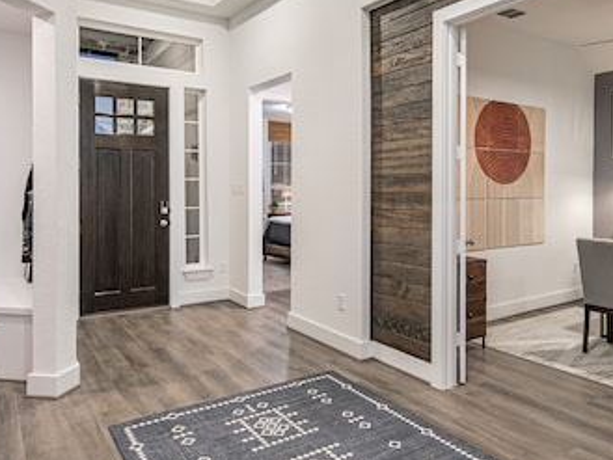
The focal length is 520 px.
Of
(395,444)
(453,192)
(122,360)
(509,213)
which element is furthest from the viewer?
(509,213)

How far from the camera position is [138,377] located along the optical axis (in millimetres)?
3638

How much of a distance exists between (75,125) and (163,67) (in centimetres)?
232

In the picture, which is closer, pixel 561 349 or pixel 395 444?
pixel 395 444

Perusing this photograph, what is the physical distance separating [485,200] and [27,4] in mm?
3947

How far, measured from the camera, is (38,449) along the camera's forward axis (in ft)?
8.84

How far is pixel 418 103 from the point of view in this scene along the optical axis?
3.40 m

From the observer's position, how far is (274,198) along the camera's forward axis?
399 inches

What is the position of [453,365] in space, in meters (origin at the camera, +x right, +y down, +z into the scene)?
(0.95, 0.86, 3.35)

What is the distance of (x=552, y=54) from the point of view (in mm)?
5357

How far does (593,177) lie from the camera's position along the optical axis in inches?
227

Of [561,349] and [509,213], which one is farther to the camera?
[509,213]

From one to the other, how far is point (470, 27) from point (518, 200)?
1.79m

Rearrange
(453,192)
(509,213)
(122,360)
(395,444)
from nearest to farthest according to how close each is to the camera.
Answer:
(395,444), (453,192), (122,360), (509,213)

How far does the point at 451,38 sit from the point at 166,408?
9.27 feet

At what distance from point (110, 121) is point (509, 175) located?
4012 millimetres

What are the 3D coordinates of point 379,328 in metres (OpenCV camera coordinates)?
(0.55, 0.72, 3.85)

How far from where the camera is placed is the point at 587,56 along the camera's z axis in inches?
220

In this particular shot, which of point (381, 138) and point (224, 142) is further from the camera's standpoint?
point (224, 142)

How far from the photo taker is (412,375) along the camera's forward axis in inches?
139

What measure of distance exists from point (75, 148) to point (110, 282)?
2179 mm

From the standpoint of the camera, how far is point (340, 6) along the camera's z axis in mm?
3938

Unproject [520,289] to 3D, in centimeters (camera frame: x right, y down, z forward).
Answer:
(218, 59, 520)
